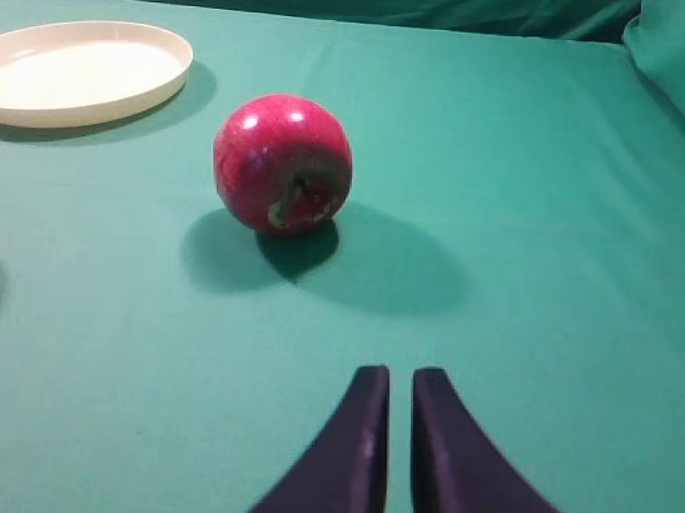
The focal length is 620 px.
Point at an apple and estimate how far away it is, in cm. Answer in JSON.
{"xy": [282, 163], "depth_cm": 32.7}
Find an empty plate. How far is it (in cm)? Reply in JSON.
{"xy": [84, 70], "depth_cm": 53.7}
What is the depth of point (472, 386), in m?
0.296
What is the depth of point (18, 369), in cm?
28.9
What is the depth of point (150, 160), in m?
0.435
